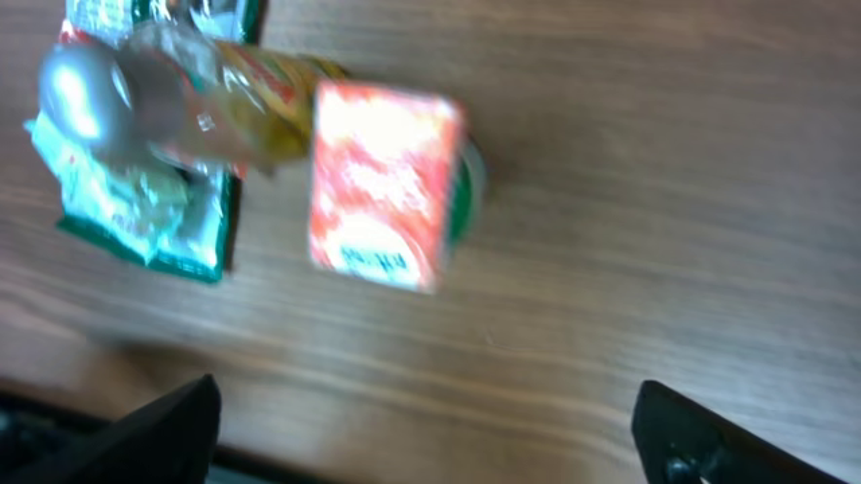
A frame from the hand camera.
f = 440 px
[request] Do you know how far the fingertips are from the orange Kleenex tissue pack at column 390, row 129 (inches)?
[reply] approximately 3.8 inches
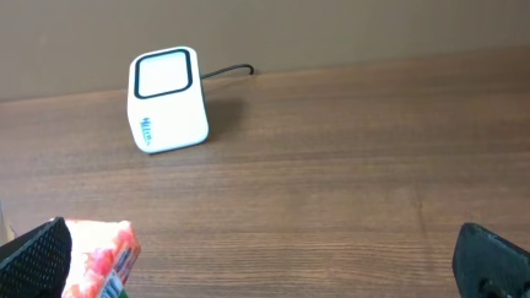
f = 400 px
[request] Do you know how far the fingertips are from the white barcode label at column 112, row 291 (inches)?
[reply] approximately 5.4 inches
